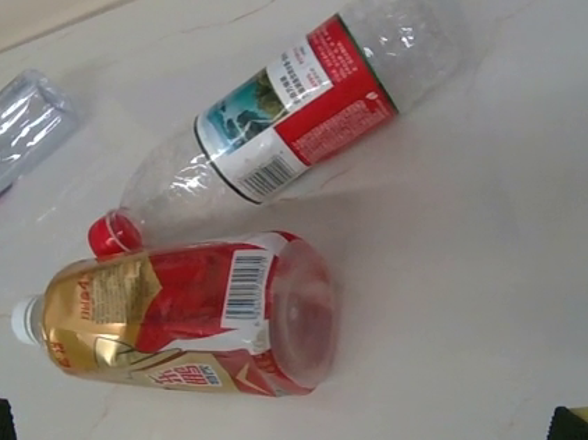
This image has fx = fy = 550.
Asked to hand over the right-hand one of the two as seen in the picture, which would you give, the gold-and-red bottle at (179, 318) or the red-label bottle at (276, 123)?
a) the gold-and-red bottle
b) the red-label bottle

b) the red-label bottle

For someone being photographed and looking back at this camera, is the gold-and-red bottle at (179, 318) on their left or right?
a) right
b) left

a) right

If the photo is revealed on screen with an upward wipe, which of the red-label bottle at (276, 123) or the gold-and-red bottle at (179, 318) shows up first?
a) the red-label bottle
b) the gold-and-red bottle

b) the gold-and-red bottle

